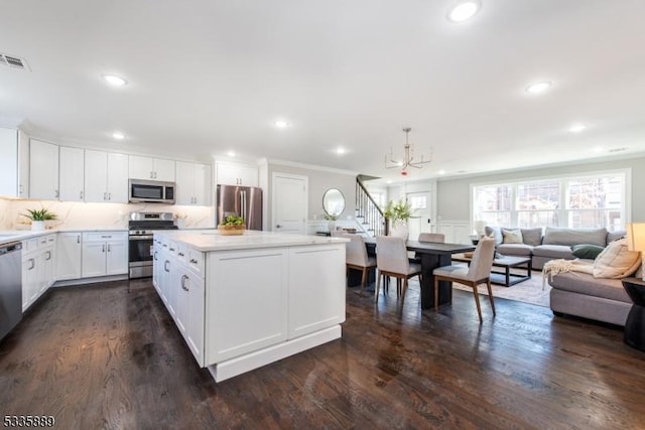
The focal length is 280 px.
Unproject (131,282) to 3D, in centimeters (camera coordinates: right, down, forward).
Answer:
(-314, 111, 456)

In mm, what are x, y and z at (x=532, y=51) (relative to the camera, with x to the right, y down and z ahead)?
(1598, -1241, 2109)

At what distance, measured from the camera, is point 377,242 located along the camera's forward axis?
3516 millimetres

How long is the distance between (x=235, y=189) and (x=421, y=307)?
401cm

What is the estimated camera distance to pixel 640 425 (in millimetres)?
1465

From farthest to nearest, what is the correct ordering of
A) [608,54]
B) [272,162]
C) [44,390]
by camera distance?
[272,162], [608,54], [44,390]

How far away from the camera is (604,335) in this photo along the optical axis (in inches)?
102

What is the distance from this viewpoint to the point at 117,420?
1.48 m

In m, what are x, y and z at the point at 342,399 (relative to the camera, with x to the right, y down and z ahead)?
(0.12, 1.11, 1.67)

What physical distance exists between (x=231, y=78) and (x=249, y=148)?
8.26 feet

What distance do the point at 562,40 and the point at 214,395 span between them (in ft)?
11.0

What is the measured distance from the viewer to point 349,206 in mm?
7297

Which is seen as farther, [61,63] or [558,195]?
[558,195]

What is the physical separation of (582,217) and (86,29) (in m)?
8.74

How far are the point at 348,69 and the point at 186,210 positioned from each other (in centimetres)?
454

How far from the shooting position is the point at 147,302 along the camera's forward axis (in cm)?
351

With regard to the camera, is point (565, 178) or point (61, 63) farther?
point (565, 178)

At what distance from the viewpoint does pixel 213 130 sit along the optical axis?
159 inches

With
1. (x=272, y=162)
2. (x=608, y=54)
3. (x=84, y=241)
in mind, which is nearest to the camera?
(x=608, y=54)

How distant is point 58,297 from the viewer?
373 centimetres

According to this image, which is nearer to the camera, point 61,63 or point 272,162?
point 61,63

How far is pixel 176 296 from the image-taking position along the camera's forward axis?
2.48 metres

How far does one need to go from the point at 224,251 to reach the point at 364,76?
1924 millimetres
